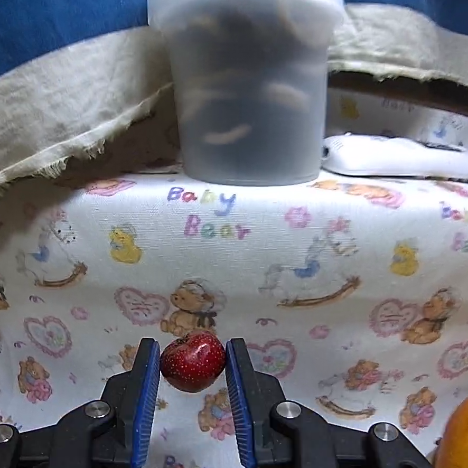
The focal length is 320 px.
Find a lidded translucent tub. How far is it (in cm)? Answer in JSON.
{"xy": [245, 82], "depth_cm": 12.5}
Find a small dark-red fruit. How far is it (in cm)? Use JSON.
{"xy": [194, 362], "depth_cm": 11.3}
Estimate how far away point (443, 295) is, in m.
0.132
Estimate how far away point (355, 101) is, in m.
0.206
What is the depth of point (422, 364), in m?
0.152
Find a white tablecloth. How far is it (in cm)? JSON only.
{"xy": [298, 246], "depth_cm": 13.5}
